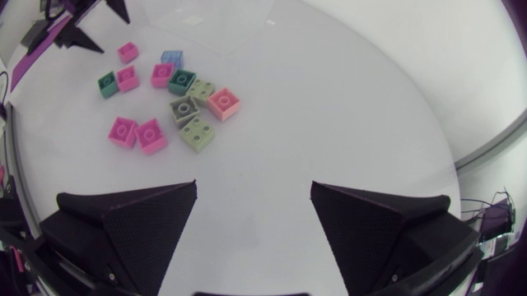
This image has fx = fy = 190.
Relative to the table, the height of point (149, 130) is two centimetres.
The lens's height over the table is twenty-one centimetres.
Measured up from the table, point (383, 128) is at zero centimetres.
